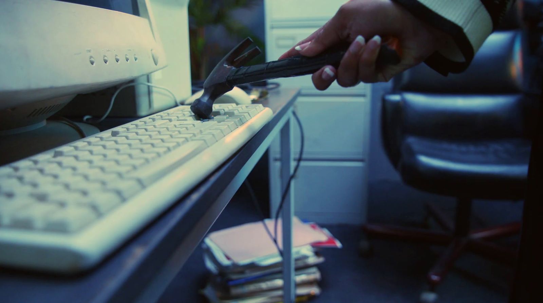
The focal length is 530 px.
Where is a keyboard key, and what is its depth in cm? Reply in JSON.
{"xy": [167, 162], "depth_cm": 51.6}
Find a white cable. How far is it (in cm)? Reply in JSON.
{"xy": [116, 93], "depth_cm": 85.3}
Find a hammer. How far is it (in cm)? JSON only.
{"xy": [270, 70], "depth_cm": 71.5}
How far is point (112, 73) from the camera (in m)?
0.72
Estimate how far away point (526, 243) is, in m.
0.85
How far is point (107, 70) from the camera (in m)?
0.71
